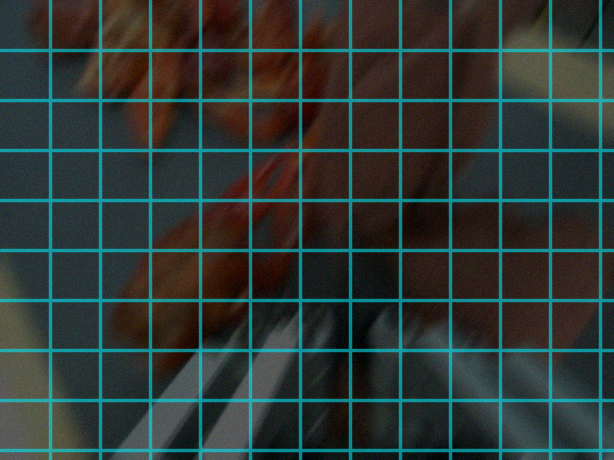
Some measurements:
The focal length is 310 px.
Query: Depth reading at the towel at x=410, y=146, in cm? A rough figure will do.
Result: Roughly 13 centimetres.
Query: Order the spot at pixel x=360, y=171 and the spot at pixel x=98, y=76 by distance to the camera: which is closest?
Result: The spot at pixel x=360, y=171.
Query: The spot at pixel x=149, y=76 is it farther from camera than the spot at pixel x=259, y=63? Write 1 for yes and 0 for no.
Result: 0
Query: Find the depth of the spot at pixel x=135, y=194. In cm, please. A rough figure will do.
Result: Roughly 13 centimetres.
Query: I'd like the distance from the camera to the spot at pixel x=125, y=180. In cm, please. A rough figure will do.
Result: Roughly 14 centimetres.
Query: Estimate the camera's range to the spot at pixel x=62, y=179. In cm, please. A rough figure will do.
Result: Roughly 13 centimetres.
